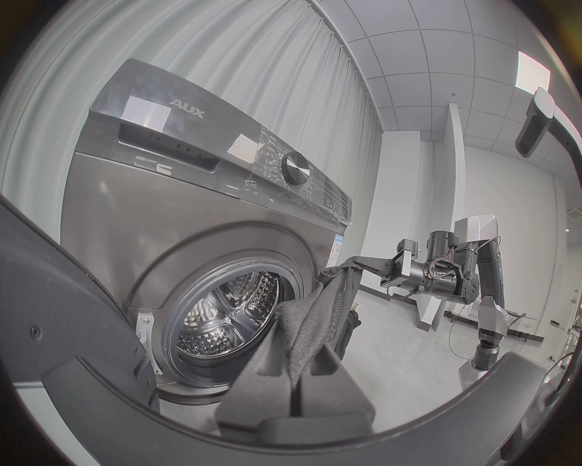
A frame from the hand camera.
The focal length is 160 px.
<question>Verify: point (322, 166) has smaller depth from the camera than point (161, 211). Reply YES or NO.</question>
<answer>NO.</answer>
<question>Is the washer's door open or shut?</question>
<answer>The washing machine's door is open.</answer>
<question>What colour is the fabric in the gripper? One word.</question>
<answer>Grey</answer>
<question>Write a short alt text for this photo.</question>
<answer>A fisheye view of a robot gripper holding fabric beside a front-loading washing machine, with another robotic arm nearby.</answer>
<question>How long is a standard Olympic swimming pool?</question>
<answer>A standard Olympic swimming pool is 50 metres long.</answer>
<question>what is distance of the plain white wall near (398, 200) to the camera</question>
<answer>222.9 cm.</answer>
